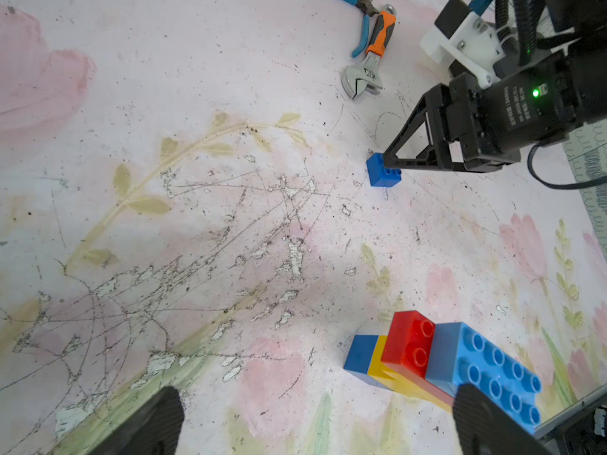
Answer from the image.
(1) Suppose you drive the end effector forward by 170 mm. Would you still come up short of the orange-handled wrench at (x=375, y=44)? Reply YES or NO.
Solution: YES
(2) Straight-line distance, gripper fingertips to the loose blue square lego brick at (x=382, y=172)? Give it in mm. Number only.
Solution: 270
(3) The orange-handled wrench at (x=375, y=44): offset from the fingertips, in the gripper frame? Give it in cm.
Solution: right by 7.8; up by 13.4; forward by 40.0
